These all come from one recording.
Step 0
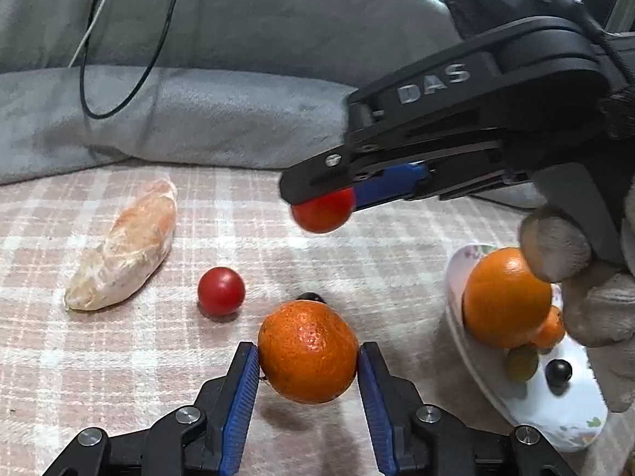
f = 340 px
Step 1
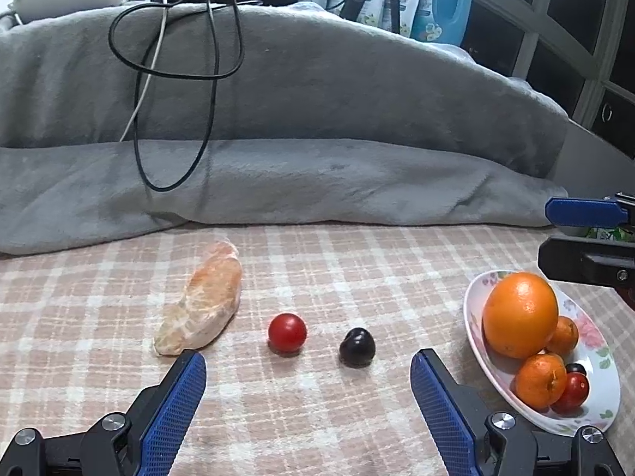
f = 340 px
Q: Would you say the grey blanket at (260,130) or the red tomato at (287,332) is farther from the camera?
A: grey blanket
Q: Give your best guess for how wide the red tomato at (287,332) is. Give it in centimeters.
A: 2.5
